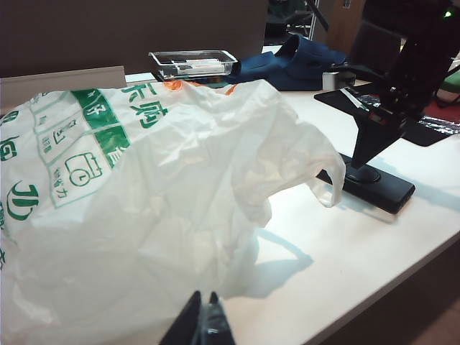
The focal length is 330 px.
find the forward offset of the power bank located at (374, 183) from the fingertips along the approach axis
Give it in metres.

0.332 m

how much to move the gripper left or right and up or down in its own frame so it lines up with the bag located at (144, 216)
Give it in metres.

0.053 m left, 0.052 m down

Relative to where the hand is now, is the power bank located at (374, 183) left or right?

right

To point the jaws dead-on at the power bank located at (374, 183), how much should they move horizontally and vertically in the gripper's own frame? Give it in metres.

0.199 m right, 0.156 m down

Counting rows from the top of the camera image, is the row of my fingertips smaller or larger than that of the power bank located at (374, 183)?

larger

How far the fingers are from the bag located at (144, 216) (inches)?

5.3 in

